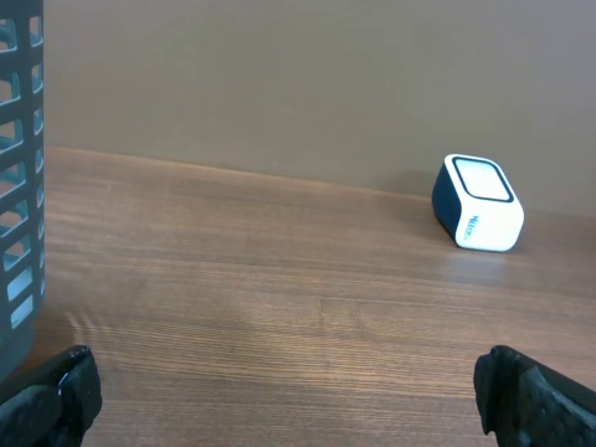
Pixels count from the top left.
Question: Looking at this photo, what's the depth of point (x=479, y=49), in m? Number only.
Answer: 0.553

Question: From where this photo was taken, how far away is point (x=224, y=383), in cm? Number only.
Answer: 29.2

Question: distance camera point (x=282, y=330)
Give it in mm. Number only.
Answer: 349

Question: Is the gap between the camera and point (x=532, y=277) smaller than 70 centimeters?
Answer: yes

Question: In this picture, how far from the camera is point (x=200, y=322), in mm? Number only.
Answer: 341

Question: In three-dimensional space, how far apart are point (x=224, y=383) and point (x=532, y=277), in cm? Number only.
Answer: 40.2

